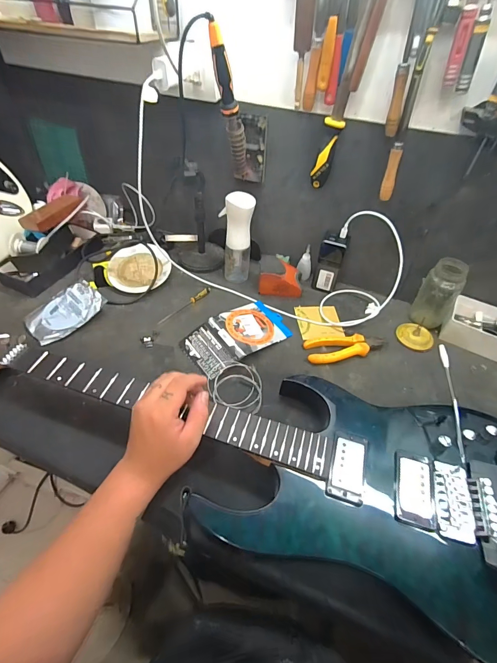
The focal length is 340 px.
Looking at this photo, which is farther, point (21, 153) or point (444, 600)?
point (21, 153)

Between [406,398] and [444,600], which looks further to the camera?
[406,398]

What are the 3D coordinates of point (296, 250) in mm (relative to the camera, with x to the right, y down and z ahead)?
(109, -184, 768)

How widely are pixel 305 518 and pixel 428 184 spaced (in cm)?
57.8

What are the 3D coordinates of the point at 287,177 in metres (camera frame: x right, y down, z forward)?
(0.080, -0.311, 0.680)

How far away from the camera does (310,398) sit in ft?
1.80

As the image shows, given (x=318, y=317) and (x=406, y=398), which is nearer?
(x=406, y=398)

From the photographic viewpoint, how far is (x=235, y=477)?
477mm

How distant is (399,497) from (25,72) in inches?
44.09

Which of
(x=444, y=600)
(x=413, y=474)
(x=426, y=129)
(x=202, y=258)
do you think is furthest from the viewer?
(x=202, y=258)

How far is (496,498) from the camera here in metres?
0.42

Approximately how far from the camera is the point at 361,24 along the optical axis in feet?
1.57

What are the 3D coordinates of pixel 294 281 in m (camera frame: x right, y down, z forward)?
(0.100, -0.110, 0.735)

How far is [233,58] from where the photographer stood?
0.60m

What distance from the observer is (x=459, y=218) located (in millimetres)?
612

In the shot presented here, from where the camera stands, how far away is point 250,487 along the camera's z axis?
0.46 m

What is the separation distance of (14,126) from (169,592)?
109.0 cm

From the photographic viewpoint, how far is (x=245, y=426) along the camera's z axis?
47.1 centimetres

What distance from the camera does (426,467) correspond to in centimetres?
44.5

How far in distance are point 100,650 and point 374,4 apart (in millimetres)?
978

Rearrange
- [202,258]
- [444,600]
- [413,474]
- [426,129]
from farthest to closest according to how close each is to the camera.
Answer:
[202,258]
[426,129]
[413,474]
[444,600]

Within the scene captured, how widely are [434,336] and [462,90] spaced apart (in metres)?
0.42

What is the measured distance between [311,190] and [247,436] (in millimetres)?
495
